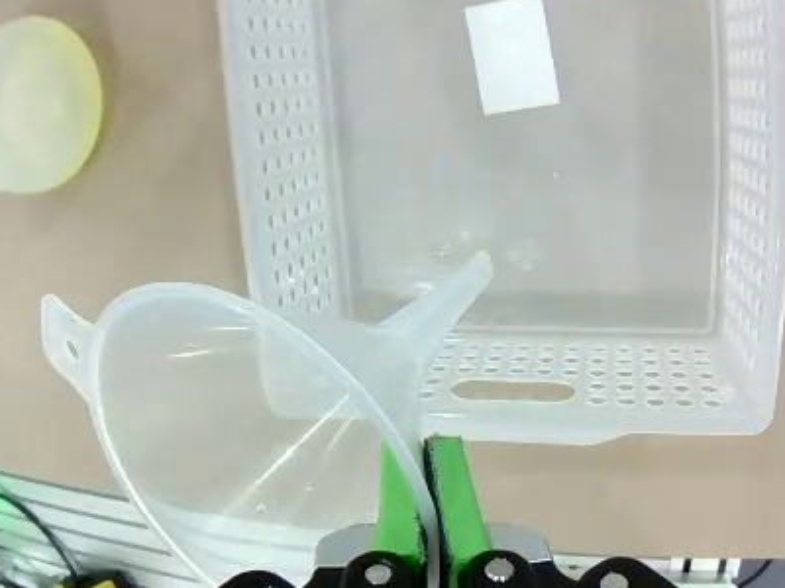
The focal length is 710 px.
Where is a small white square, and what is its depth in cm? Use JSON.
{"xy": [517, 73], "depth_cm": 31.3}
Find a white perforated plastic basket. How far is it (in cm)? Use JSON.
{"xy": [625, 206], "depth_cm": 31.8}
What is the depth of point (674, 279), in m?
0.321
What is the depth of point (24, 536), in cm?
72.5
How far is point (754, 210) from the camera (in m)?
0.263
